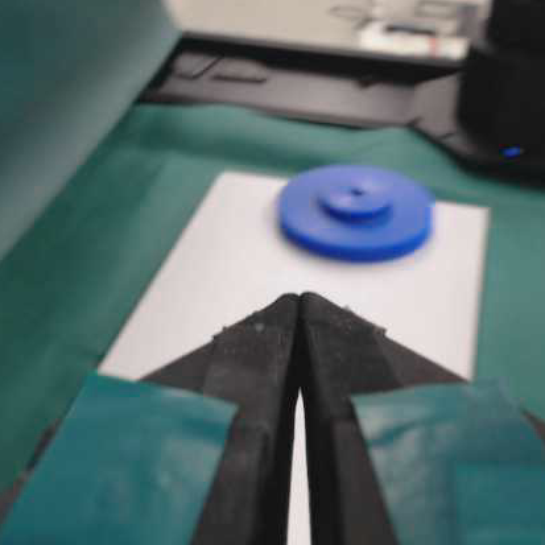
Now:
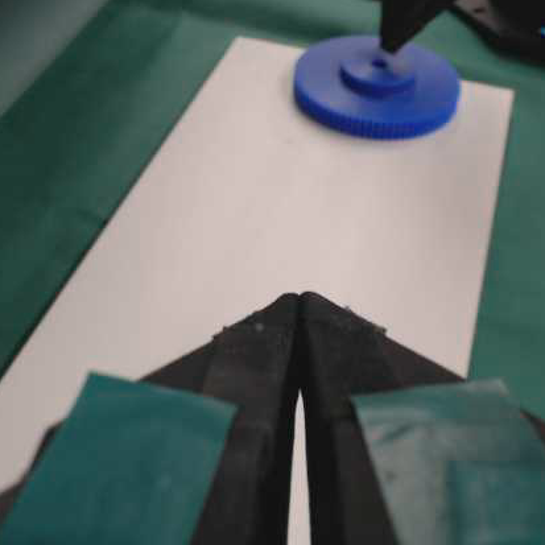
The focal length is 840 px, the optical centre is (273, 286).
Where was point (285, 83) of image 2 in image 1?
[269, 215]
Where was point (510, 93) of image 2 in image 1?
[481, 211]
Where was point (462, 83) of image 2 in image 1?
[437, 205]
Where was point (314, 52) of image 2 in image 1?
[294, 184]
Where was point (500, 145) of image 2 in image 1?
[477, 262]
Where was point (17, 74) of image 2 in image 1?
[14, 220]
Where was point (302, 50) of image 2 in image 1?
[283, 183]
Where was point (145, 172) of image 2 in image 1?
[139, 307]
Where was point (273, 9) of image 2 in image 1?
[254, 145]
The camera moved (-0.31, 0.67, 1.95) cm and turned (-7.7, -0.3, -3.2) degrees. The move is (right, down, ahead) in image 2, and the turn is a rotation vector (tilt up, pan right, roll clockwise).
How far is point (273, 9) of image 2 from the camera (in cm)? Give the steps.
In image 1: (254, 145)
Lens distortion: small
Corrected for the turn = (254, 145) rotated by (7.7, 0.3, 3.2) degrees = (269, 25)
Disparity in y = 25 - 9 = 16 px
Pixels from centre = 25 - 286 = -261 px
Depth = (focal length * move down - pixels from centre * move ahead) / disparity = (840 * 0.67 - (-261) * 1.95) / 16 = (562.8 - (-508.95)) / 16 = 1071.75 / 16 = 67.0 cm
